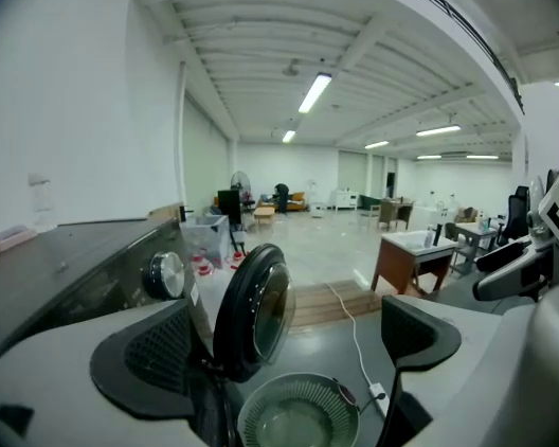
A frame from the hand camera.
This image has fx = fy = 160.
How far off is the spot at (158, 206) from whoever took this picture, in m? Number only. 1.28
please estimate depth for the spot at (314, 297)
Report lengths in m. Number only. 1.36
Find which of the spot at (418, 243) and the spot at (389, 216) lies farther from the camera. spot at (389, 216)
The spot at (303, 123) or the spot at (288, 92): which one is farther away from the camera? spot at (303, 123)
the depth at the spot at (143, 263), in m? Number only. 0.15
